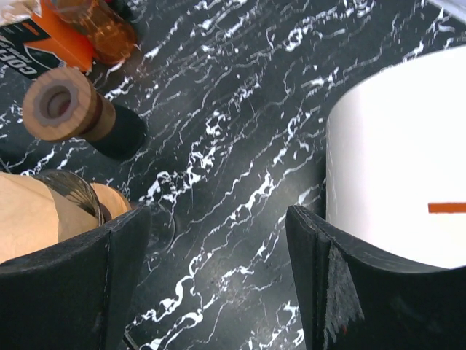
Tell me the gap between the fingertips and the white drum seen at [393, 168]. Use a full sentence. The white drum seen at [393, 168] sits 5.3in from the gripper's fingertips.
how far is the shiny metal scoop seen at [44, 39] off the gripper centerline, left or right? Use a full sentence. There isn't a shiny metal scoop in this view.
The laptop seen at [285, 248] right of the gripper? I can't answer that: there isn't a laptop in the photo.
